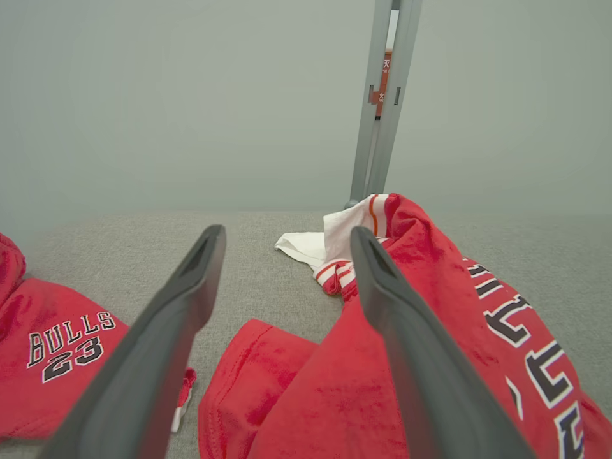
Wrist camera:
Input: What depth would a depth sensor at the camera report for the spot at pixel (x=224, y=103)?
A) 107 cm
B) 62 cm
Output: B
Input: dist the spot at pixel (x=18, y=310) to the spot at pixel (x=224, y=103)?
A) 52 cm
B) 31 cm
Output: A
Input: I'm trying to tell which is farther from the camera, the spot at pixel (x=233, y=326) or the spot at pixel (x=60, y=269).
A) the spot at pixel (x=60, y=269)
B) the spot at pixel (x=233, y=326)
Output: A
Input: Identify whichever of the spot at pixel (x=439, y=206) and the spot at pixel (x=18, y=310) lies farther from the camera.
A) the spot at pixel (x=18, y=310)
B) the spot at pixel (x=439, y=206)
Output: B
Input: From where the camera is, is the spot at pixel (x=500, y=230) the more distant one compared to the spot at pixel (x=485, y=57)?
A) Yes
B) No
Output: B
